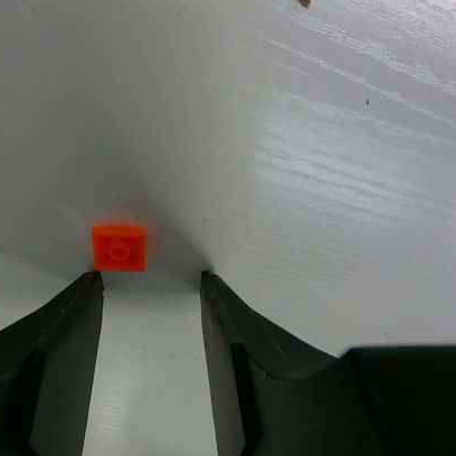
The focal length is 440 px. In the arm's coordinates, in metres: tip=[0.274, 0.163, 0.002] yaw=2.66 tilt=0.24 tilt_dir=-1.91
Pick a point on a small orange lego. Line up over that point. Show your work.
Small orange lego: pixel (119, 244)
Going straight down, the gripper lands at: (149, 282)
Offset right in the image ≈ -0.008 m
Offset up in the image ≈ 0.020 m
Image right, in the arm's axes = (cos(yaw), sin(yaw)) = (cos(2.66), sin(2.66)) = (-0.886, 0.463)
Image up, in the arm's axes = (-sin(yaw), cos(yaw)) = (-0.463, -0.886)
Move = offset right · image right + offset up · image up = -0.008 · (-0.886, 0.463) + 0.020 · (-0.463, -0.886) = (-0.002, -0.021) m
Goal = tip + move = (0.274, 0.163) + (-0.002, -0.021) = (0.272, 0.142) m
Distance to move = √((-0.002)² + (-0.021)²) = 0.021 m
Already lined up (within 0.02 m)? 0.021 ≥ 0.02, so no
